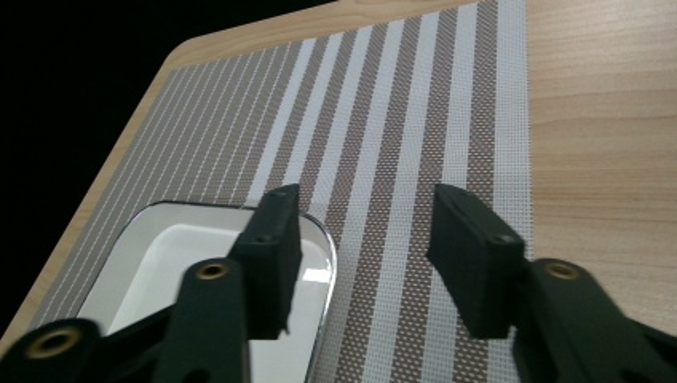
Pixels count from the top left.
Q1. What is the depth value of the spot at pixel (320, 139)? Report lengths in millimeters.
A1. 208 millimeters

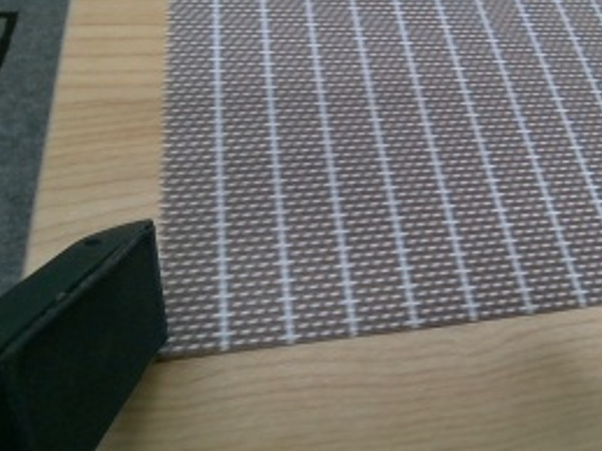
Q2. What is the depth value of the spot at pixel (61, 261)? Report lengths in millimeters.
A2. 75 millimeters

